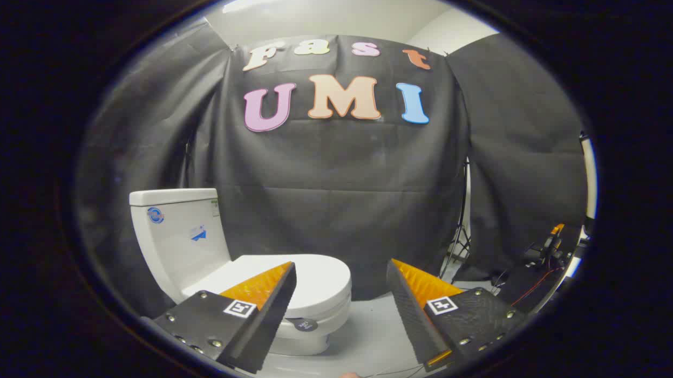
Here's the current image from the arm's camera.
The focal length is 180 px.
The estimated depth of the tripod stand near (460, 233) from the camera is 93.5 cm.
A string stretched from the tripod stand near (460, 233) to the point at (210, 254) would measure 136.5 cm.
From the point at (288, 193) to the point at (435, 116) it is 92.6 cm.
